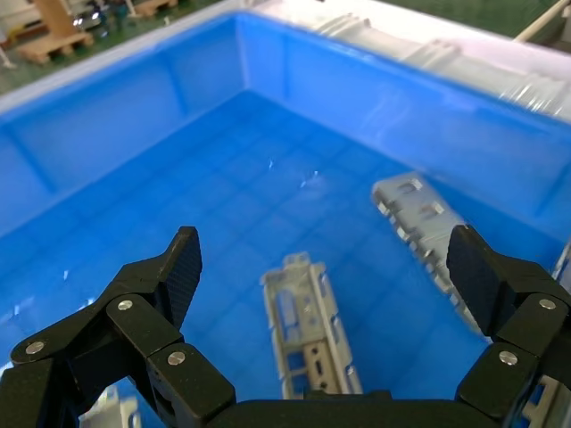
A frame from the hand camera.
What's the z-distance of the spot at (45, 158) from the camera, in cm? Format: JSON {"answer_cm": 26.8}
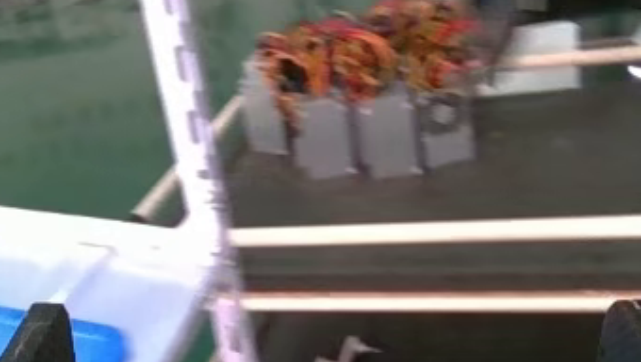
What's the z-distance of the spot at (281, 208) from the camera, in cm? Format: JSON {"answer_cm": 140.5}
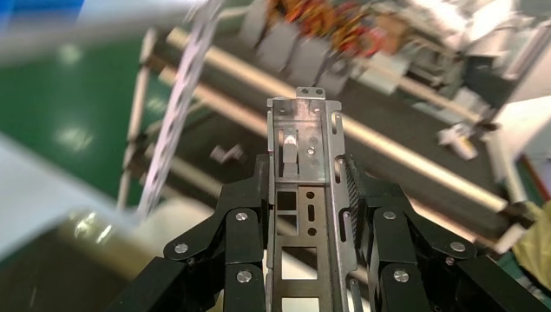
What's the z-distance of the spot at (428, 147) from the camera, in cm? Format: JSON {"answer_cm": 118.4}
